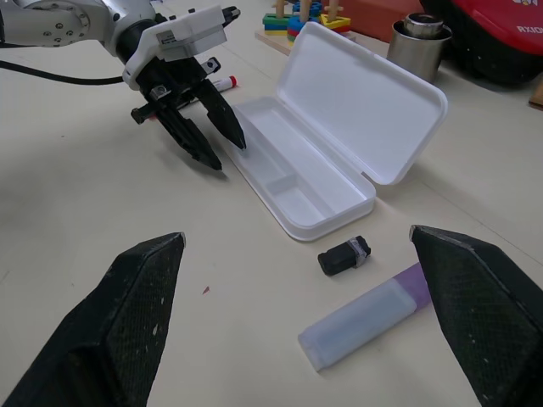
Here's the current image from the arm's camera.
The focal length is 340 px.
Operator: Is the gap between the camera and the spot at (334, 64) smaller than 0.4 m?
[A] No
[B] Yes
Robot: B
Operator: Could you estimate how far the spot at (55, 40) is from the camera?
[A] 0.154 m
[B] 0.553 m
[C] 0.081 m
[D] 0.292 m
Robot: D
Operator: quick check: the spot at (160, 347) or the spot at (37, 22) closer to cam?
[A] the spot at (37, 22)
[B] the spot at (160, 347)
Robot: B
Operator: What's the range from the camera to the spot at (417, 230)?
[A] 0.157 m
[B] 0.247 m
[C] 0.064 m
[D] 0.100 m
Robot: D
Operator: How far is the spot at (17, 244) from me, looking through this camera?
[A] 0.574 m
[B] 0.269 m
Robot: B
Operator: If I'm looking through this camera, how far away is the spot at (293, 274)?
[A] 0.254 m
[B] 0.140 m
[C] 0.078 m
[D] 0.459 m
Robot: A
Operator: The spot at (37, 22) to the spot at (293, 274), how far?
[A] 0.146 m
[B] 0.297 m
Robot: B
